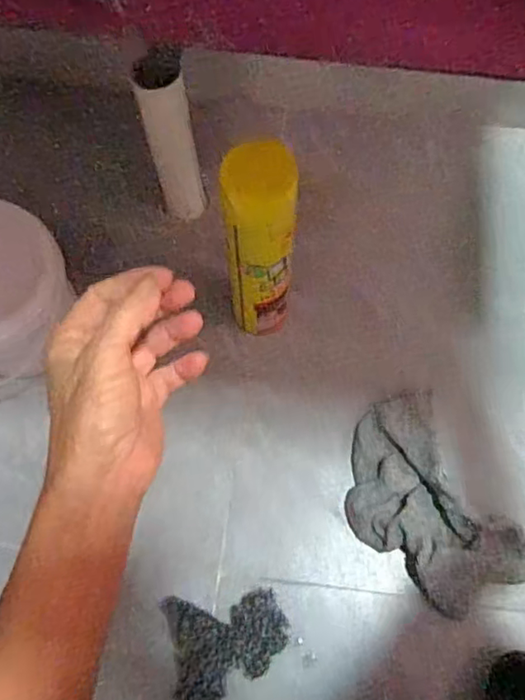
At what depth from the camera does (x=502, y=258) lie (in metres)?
0.74

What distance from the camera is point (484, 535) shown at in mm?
618

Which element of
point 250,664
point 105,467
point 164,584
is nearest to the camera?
point 105,467

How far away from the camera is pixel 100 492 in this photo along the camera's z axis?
27.9 centimetres

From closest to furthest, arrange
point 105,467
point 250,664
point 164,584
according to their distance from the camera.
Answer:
point 105,467
point 250,664
point 164,584

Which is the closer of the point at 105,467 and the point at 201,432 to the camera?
the point at 105,467

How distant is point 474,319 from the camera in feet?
2.34

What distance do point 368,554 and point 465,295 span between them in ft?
1.06

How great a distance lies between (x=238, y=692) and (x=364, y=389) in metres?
0.34

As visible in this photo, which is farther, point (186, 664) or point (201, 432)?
point (201, 432)

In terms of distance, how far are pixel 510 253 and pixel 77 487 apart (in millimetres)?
636

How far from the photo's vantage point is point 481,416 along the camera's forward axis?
67.7cm

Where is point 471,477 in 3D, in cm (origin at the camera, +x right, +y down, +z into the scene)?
(22.8, 13.9, 65.3)

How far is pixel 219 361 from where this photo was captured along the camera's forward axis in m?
0.70

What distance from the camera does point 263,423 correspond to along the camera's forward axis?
0.69m

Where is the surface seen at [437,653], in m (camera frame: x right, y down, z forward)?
(0.172, 0.299, 0.592)

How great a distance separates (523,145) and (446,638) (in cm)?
61.9

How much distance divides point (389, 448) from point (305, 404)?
0.11 metres

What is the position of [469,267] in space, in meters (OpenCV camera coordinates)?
(0.255, -0.101, 0.739)

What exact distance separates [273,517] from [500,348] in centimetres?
32.5

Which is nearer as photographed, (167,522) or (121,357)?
(121,357)

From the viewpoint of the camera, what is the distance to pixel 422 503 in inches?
24.87

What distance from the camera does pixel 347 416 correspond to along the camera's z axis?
0.68m
